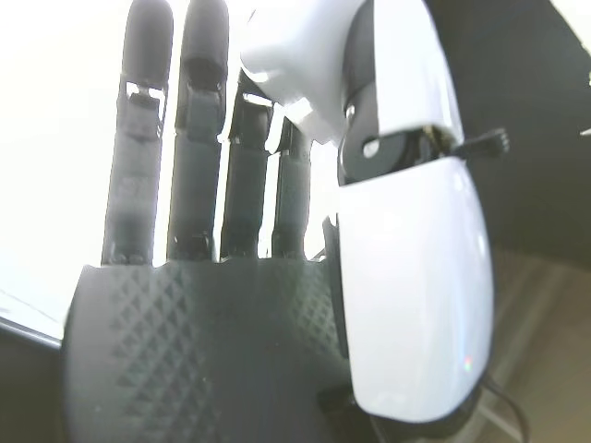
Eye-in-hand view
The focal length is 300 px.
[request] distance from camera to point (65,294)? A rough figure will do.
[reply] The camera is 0.38 m from point (65,294).
